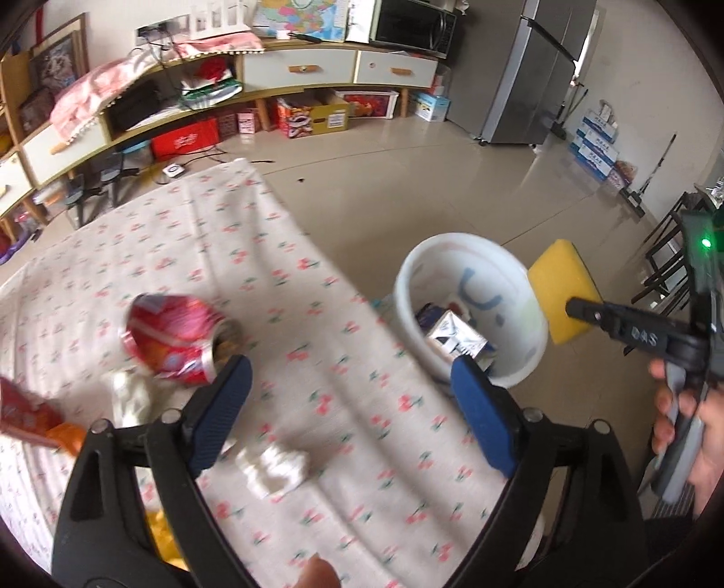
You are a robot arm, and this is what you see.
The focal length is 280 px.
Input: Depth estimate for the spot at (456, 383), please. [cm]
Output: 9.9 cm, roughly.
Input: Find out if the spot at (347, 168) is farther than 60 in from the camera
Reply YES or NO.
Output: NO
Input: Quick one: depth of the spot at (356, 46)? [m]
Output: Roughly 0.837 m from the viewpoint.
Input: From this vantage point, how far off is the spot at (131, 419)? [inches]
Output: It's about 4.3 in away.
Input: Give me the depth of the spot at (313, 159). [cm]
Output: 92.1 cm from the camera.
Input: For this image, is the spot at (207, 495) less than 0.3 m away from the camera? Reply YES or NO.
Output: YES
